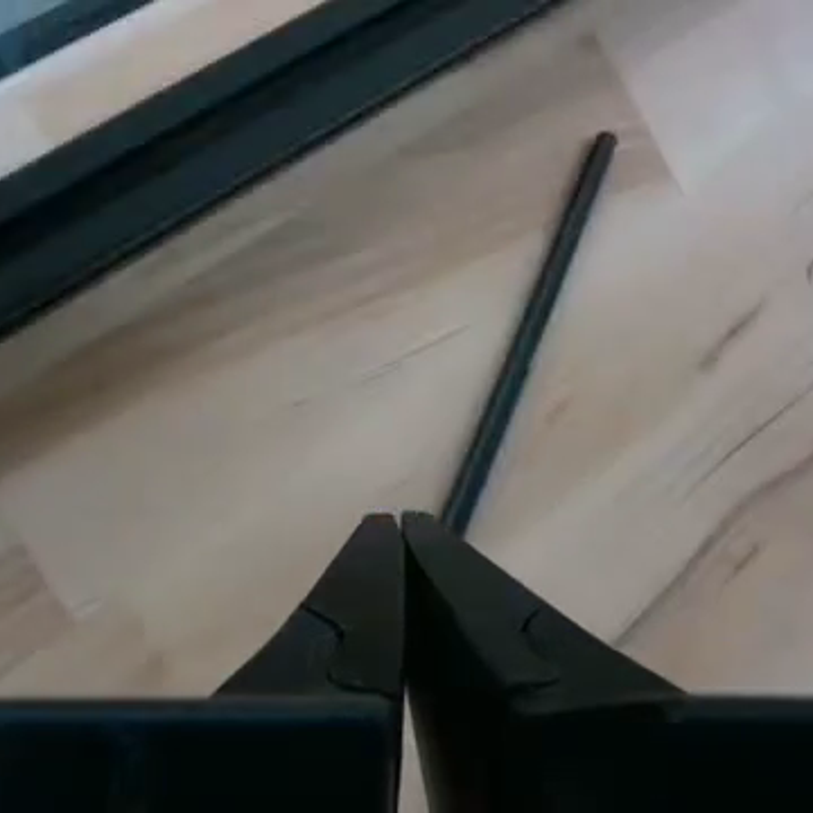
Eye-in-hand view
Q: fingertips to the thin dark paintbrush seen at (529,317), full move in tool frame pls
Give it in centimetres.
A: 3.5 to the right, 1.9 up and 6.9 forward
Q: Depth reading at the dark rail seen at (55,215), in centimetres? Digits only.
A: 12.5
